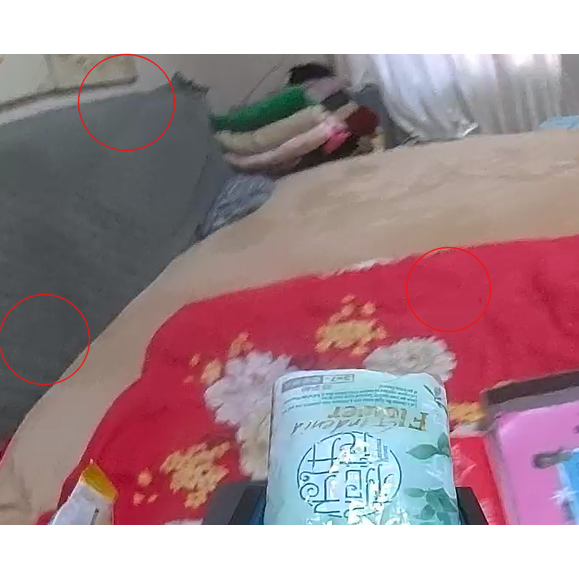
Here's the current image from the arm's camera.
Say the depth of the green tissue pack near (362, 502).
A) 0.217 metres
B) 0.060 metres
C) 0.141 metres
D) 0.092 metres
D
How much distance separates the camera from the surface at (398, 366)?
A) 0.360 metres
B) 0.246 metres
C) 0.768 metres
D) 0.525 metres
D
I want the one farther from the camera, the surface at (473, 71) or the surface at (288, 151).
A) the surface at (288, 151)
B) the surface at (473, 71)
B
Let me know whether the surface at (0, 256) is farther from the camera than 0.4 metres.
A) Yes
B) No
A
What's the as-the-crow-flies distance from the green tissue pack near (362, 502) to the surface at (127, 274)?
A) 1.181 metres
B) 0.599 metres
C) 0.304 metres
A
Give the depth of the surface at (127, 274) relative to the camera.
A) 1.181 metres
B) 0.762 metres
A
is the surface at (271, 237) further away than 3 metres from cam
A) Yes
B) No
B
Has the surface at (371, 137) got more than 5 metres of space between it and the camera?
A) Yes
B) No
B
